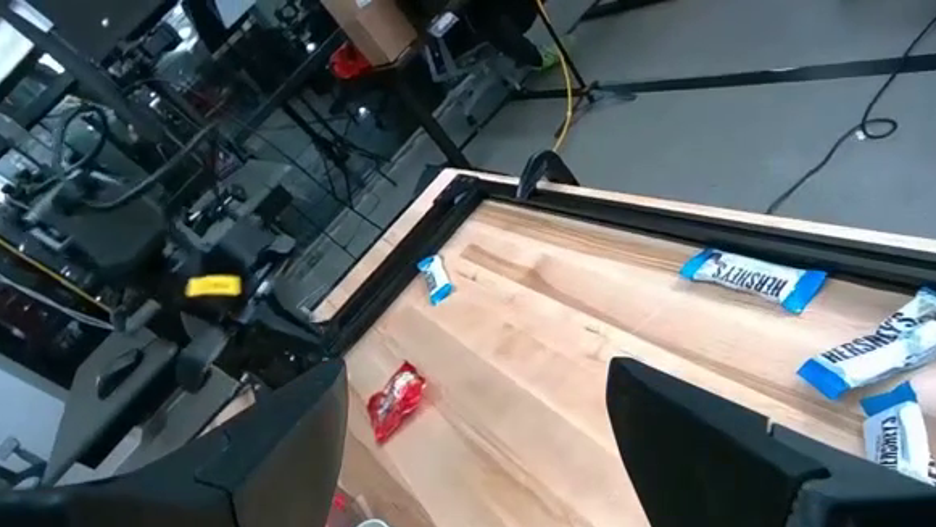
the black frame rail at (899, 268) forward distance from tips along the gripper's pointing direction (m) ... 0.199
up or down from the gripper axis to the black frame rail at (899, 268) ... down
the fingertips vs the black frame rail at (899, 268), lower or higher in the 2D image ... lower
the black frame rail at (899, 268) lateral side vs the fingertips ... right
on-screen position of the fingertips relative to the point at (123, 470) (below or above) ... above
